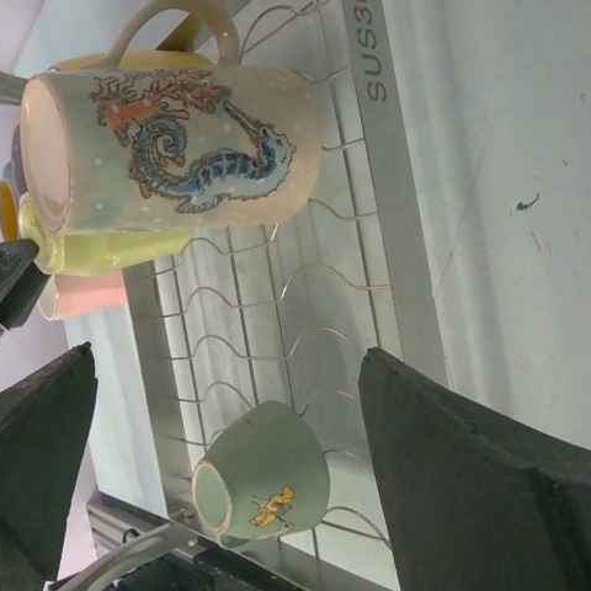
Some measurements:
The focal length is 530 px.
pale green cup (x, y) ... (260, 485)
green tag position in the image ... Not in the image.
